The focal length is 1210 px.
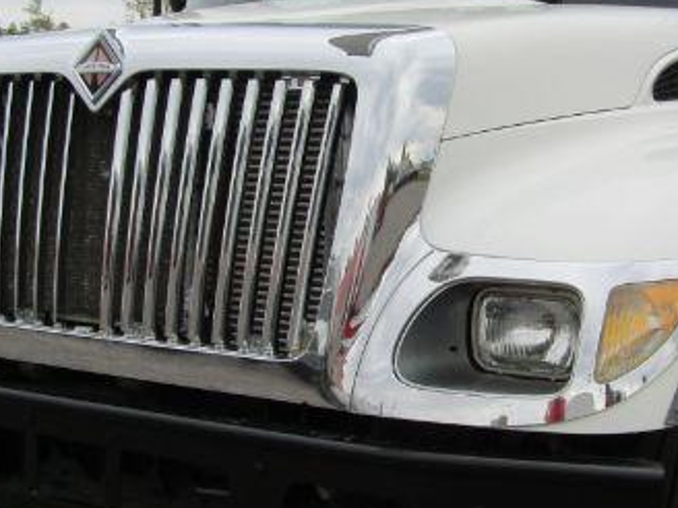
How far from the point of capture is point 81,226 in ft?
7.82

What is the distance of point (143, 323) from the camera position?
223 cm

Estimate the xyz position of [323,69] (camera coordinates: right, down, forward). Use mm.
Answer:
(-26, -315, 2081)

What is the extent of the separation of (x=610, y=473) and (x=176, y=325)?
0.84m

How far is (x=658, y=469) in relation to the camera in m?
1.76

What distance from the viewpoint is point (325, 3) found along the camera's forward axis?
10.1ft

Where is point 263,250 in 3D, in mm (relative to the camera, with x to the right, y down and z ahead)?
(-131, -5, 2107)

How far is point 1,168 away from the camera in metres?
2.50

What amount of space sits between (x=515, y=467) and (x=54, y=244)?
1082mm

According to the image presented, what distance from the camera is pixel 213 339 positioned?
213 centimetres

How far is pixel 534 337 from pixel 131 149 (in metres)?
0.86

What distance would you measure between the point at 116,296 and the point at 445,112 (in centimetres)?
70

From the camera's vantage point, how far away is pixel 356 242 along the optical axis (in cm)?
198

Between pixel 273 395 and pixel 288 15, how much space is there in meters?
0.99

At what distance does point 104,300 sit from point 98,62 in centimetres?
46

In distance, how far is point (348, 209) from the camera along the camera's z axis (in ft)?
6.57

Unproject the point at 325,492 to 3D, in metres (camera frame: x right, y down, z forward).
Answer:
(-0.02, 0.41, 2.04)

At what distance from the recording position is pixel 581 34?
2506 millimetres
